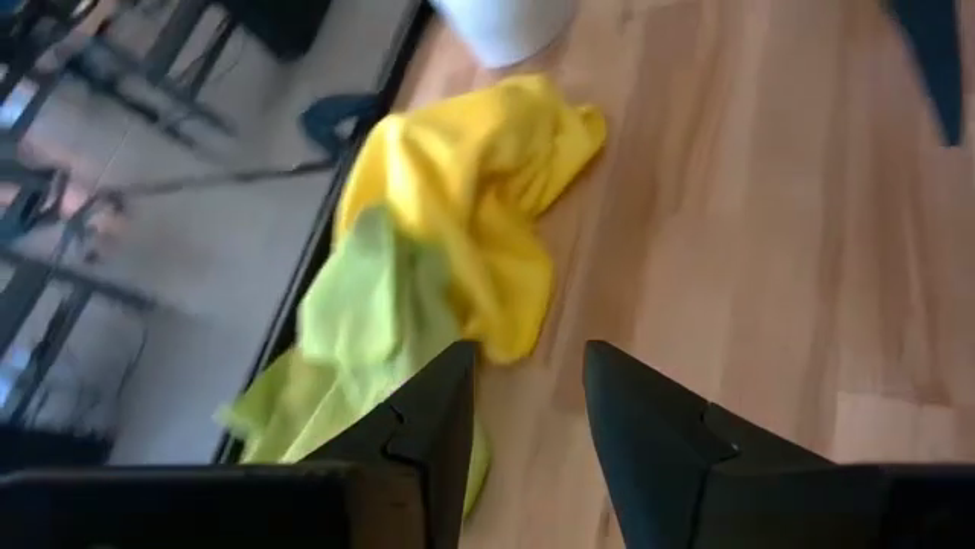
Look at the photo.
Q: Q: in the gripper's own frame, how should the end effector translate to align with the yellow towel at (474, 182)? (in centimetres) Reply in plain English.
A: To point right at the yellow towel at (474, 182), I need to shift 2.1 cm to the left and 0.9 cm up.
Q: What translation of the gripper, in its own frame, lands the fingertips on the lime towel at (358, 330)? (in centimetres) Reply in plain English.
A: The TCP reaches the lime towel at (358, 330) after a tool-frame translation of 8.8 cm to the left, 7.1 cm down and 16.3 cm forward.
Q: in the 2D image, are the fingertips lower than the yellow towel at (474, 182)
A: Yes.
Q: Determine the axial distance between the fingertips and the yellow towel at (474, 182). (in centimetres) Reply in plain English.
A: The fingertips would draw level with the yellow towel at (474, 182) after a forward move of 19.9 cm.
